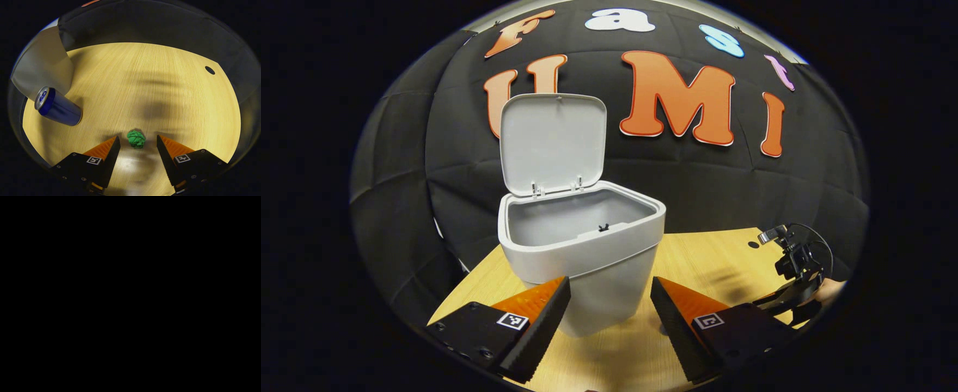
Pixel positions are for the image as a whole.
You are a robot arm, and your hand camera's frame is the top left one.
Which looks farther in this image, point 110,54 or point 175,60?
point 110,54

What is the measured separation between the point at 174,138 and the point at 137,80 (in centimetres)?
18.0

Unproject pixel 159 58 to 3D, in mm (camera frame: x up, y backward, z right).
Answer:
(161, -272, 101)

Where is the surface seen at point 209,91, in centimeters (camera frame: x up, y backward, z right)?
(2.4, -18.3, 23.6)

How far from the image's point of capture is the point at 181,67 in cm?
24.1

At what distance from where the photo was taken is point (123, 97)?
204 mm

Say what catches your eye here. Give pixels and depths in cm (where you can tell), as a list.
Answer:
- desktop (151, 81): 22.0 cm
- can (57, 106)
- crumpled paper (136, 138)

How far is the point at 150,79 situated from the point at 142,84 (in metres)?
0.030

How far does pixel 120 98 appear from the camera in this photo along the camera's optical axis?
0.204 metres

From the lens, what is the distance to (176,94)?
19.3 cm

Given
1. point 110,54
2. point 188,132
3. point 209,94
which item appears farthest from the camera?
point 110,54

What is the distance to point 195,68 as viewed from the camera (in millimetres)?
234

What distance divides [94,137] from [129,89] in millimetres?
150

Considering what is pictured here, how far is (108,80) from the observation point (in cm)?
24.0

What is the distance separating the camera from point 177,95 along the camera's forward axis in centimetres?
19.1

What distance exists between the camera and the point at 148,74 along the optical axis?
0.236 m

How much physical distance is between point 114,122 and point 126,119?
0.090ft

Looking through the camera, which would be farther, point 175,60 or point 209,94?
point 175,60
